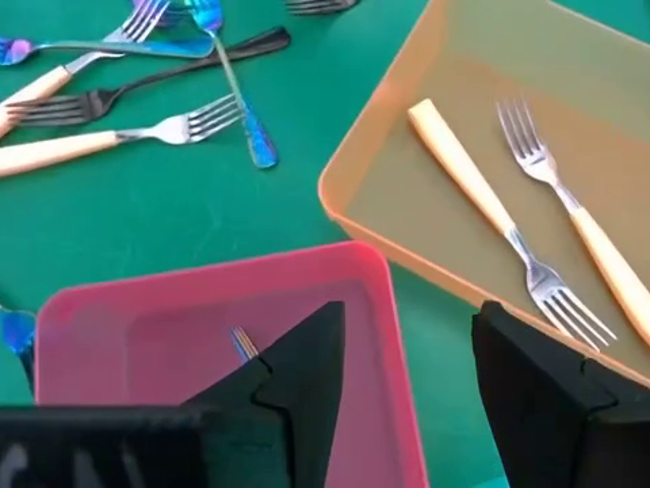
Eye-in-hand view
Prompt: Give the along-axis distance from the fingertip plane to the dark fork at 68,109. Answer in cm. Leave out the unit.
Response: 24.3

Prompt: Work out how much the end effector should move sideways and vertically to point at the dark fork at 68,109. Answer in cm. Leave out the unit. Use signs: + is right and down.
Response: -23.4, -3.7

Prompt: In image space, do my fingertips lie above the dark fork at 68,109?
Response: no

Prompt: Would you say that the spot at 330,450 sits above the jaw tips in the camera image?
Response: no

